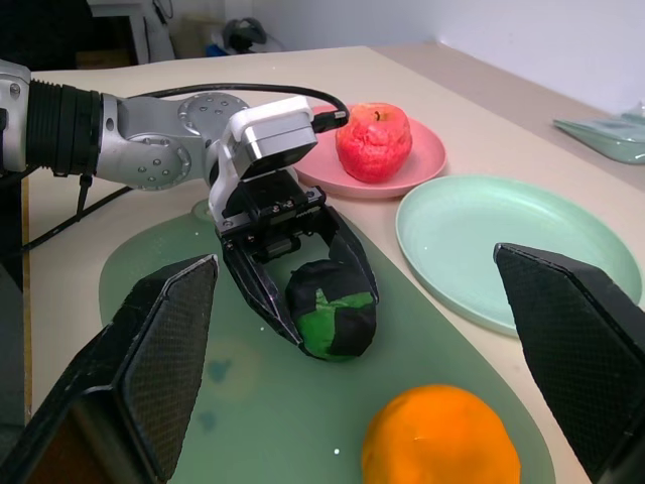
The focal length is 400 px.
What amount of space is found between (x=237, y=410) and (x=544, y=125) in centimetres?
57.2

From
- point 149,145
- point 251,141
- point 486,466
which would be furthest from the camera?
point 149,145

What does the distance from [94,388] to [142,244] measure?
0.28 metres

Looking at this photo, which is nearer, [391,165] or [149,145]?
[149,145]

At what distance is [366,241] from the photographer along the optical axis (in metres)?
0.34

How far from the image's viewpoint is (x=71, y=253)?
1.007 ft

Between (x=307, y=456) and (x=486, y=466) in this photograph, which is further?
(x=307, y=456)

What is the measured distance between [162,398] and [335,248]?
0.702 ft

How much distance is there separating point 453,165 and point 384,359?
280mm

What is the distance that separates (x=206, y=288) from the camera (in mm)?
91

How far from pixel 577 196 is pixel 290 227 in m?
0.34

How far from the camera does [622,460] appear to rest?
0.06 metres

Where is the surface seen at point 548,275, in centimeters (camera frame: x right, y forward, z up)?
(4.6, 7.9, -0.7)

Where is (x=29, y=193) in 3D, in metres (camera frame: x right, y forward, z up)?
(-0.264, 0.363, 0.043)

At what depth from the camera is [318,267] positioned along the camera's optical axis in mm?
240

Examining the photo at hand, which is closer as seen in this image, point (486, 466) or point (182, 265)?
point (182, 265)

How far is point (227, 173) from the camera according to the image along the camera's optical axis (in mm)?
246

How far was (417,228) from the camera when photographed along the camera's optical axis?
35.9cm

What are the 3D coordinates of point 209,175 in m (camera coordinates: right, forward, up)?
(-0.076, 0.282, 0.046)

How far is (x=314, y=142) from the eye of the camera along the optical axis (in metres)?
0.22

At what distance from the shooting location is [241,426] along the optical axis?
0.720ft

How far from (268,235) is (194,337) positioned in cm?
18.8

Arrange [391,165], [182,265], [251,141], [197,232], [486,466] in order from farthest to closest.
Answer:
[391,165] → [197,232] → [251,141] → [486,466] → [182,265]
